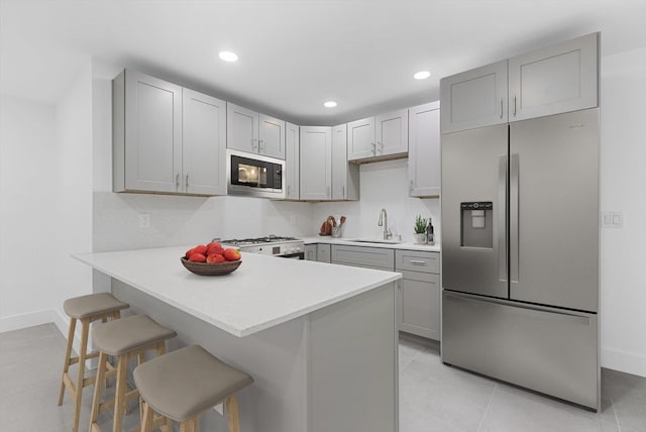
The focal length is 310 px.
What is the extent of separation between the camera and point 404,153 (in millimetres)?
3350

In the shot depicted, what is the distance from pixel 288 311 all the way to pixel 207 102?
2546 mm

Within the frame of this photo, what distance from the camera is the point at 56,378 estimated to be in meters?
2.38

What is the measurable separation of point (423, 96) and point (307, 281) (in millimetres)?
2701

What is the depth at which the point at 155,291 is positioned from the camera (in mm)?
1214

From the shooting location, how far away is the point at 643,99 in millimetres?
2338

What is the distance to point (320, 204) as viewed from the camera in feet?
14.8

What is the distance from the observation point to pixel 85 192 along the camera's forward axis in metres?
2.59

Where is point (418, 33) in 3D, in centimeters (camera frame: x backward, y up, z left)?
(-214, 126, -66)

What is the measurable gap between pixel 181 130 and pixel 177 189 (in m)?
0.51

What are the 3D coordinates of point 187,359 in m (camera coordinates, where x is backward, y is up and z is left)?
(-1.26, -0.58, 0.55)

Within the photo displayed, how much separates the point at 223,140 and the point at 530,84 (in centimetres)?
255

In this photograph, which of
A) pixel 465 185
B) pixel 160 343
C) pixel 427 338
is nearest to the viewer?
pixel 160 343

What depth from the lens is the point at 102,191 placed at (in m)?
2.49

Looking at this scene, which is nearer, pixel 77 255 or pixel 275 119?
pixel 77 255

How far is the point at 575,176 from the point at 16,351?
4679 millimetres

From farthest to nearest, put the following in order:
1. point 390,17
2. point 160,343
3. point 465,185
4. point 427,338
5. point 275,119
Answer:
point 275,119
point 427,338
point 465,185
point 390,17
point 160,343

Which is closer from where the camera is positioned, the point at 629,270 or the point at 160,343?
the point at 160,343

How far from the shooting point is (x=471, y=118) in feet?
7.72

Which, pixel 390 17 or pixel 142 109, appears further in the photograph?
pixel 142 109

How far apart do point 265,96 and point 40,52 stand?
1804mm

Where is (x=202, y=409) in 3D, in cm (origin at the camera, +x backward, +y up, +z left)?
(-103, -64, 40)

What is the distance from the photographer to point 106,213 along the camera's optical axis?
252 centimetres
